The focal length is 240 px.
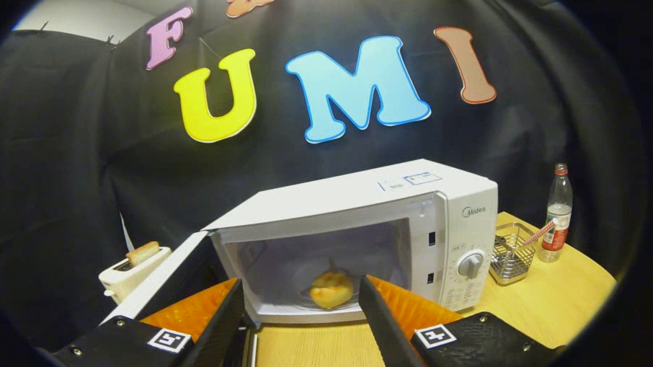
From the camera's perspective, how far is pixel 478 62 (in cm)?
51.5

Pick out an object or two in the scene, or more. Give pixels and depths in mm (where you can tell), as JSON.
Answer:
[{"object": "small wire basket", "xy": [513, 252]}, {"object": "clear bottle", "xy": [556, 212]}, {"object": "white microwave", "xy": [383, 208], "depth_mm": 246}, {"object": "white toaster", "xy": [132, 270], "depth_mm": 332}]

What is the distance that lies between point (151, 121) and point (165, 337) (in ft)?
2.913

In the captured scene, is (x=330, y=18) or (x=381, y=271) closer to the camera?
(x=381, y=271)

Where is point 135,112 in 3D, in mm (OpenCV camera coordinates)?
(-729, -330, 653)

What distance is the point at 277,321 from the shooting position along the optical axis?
325mm

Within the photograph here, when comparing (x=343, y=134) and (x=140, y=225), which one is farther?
(x=140, y=225)

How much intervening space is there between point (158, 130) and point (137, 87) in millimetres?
283

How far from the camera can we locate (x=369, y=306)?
0.122 meters

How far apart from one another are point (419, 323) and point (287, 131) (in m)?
0.627

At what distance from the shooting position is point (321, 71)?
1.959 ft

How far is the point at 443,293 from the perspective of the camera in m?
0.260

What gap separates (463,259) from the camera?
0.246 metres

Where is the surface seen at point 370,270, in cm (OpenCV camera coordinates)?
(8.3, 18.0, 40.2)

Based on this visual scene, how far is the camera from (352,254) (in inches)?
18.37

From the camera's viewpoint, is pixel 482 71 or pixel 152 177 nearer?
pixel 482 71

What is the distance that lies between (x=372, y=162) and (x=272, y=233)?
437 mm

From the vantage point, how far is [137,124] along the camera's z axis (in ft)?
2.156
